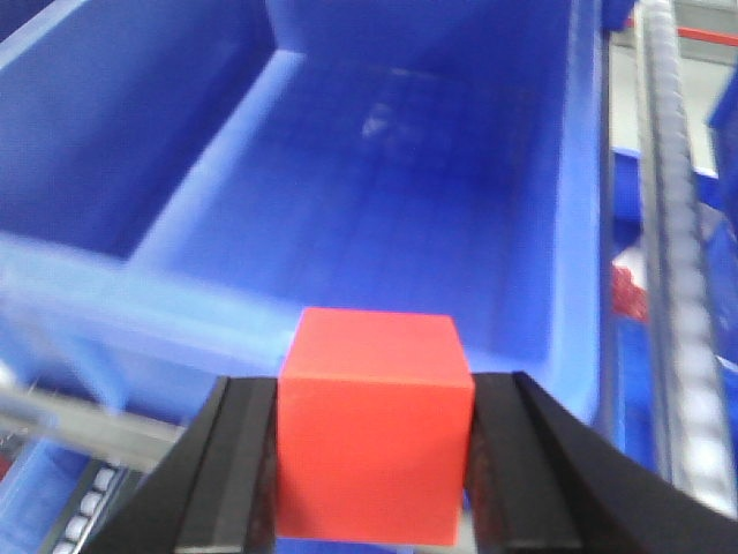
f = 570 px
- Determine whether the red cube near 374,420 is located at a distance greater than 20 centimetres from the camera. Write 1 for yes and 0 for no.
- 0
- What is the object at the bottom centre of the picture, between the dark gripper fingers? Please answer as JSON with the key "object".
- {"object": "red block"}
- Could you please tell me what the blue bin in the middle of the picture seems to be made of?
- It seems to be made of smooth, shiny plastic.
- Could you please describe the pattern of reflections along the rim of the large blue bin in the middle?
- The rim shows a row of soft, pale, evenly repeated bright patches.
